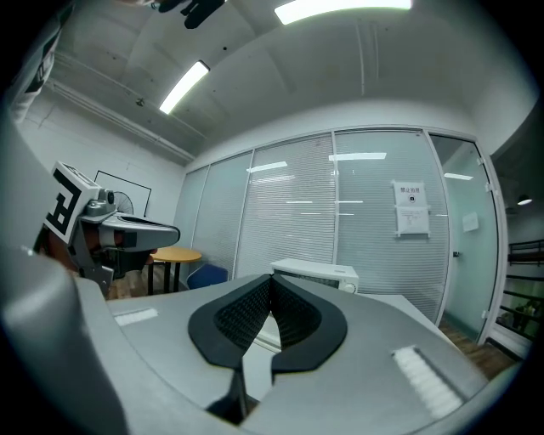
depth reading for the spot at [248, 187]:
1.62 meters.
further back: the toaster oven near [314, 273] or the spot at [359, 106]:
The spot at [359, 106].
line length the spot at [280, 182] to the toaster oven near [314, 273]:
1.09 meters.
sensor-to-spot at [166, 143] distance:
1.97 meters.
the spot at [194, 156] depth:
2.75 meters.
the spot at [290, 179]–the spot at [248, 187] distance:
0.56 meters.
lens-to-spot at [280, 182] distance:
1.41 meters.
